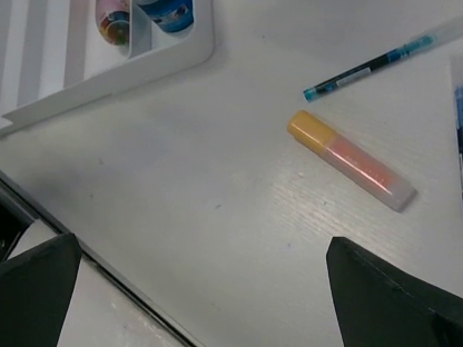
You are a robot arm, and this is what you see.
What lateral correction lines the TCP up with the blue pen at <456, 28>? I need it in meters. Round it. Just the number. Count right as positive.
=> 0.20
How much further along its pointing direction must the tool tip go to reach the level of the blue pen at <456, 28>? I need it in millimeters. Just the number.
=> 249
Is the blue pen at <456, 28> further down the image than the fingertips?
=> no
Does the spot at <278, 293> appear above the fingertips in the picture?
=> no
